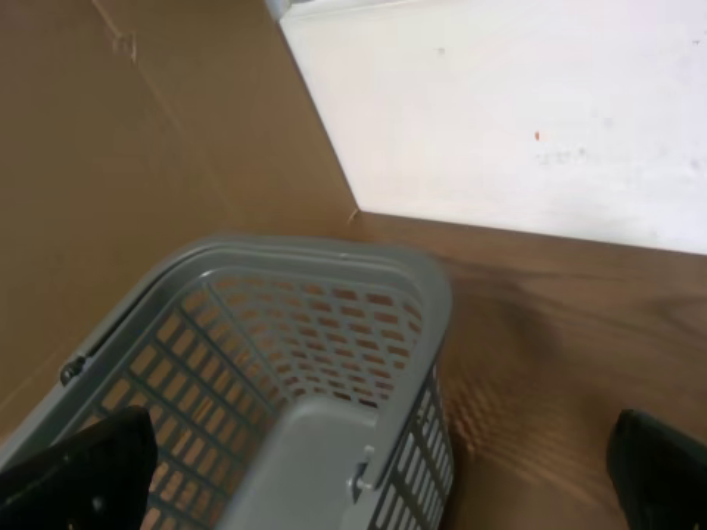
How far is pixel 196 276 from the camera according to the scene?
1.527 ft

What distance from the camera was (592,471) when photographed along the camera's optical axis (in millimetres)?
460

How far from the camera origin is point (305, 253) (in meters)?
0.401

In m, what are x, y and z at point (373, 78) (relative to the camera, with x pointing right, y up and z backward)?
(0.028, 0.259, -0.664)

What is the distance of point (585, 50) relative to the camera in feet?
1.614

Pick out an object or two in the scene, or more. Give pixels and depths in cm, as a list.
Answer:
- white wall [611, 118]: 52.7 cm

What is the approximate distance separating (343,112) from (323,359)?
0.399m

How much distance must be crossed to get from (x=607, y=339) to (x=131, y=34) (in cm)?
63.4

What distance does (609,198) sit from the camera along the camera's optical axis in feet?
1.970

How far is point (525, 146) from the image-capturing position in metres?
0.613

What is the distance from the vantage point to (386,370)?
0.461 m

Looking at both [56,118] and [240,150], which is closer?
[56,118]

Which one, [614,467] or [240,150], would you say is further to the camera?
[240,150]

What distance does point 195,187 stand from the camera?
0.613 metres

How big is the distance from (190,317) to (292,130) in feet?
1.198

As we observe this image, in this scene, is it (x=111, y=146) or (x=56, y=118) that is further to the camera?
(x=111, y=146)

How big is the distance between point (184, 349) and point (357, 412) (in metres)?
0.214

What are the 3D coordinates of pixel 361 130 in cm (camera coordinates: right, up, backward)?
(1.3, 21.0, -74.6)
